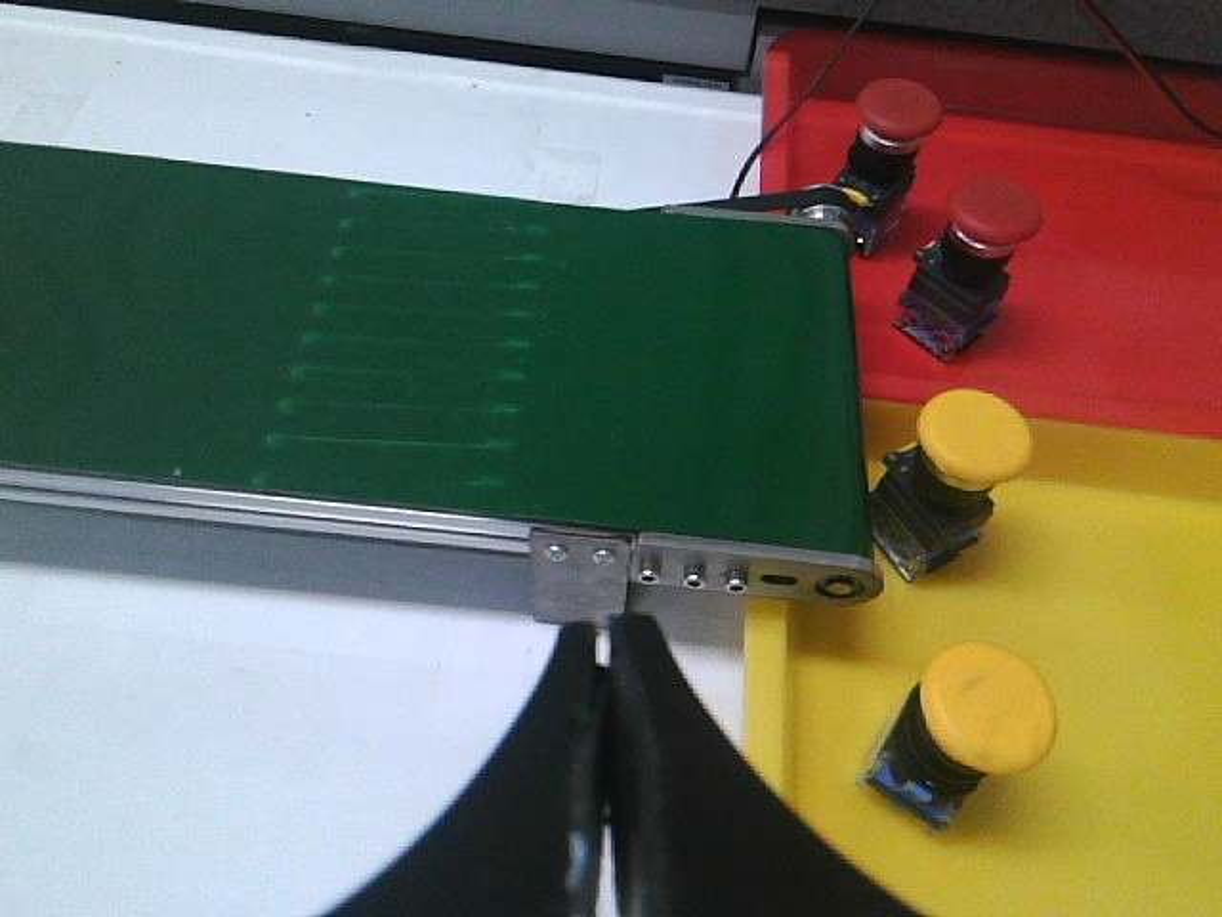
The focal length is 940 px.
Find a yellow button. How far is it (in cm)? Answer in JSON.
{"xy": [986, 705], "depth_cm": 26.9}
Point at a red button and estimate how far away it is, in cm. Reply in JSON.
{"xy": [902, 109], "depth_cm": 41.6}
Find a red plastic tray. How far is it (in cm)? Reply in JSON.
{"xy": [1104, 335], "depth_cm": 44.7}
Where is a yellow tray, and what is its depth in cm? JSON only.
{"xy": [1093, 574], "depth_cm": 37.7}
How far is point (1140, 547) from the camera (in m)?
0.385
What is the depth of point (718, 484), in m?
0.311
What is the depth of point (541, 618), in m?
0.351
